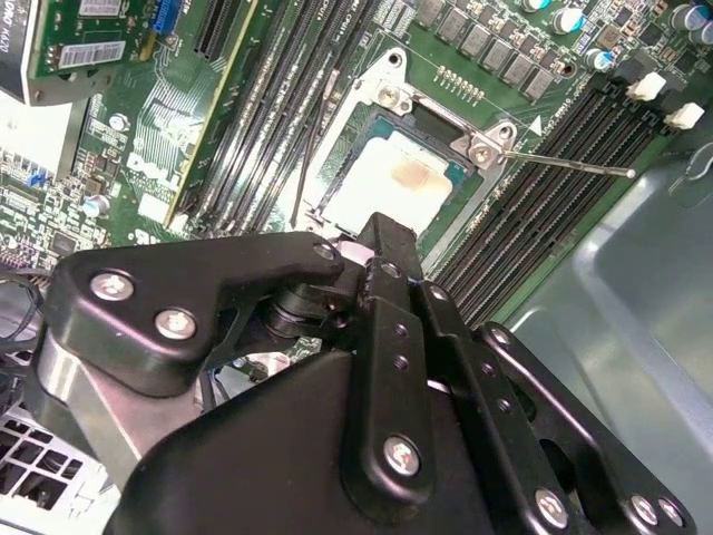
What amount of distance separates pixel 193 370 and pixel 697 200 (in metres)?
0.192

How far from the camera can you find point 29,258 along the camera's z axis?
236 millimetres

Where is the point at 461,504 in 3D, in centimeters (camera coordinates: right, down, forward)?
(1.7, 3.8, 7.0)

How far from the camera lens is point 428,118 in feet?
0.615

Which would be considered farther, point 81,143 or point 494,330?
point 81,143

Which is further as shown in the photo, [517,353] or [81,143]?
[81,143]

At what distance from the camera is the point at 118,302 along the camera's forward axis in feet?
0.226

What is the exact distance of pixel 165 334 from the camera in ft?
0.224

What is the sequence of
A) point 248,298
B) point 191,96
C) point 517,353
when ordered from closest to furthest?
point 248,298 → point 517,353 → point 191,96

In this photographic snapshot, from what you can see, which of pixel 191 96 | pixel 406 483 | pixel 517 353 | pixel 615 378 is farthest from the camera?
pixel 191 96

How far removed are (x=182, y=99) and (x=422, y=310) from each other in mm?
145

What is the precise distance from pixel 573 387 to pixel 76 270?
177mm

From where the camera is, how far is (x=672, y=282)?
16.2cm

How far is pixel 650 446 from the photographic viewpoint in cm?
13.7

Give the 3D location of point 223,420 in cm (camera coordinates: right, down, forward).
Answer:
(-1.9, 2.3, 6.4)

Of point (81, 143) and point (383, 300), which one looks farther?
point (81, 143)

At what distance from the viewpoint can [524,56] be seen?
0.571 feet

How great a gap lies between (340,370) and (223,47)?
0.154m

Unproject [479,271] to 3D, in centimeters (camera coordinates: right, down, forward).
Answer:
(6.2, 0.4, 22.0)

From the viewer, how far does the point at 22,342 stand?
239 mm

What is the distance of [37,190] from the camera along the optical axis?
217mm

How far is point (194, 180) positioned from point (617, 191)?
18.8 centimetres

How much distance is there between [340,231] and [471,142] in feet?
0.235
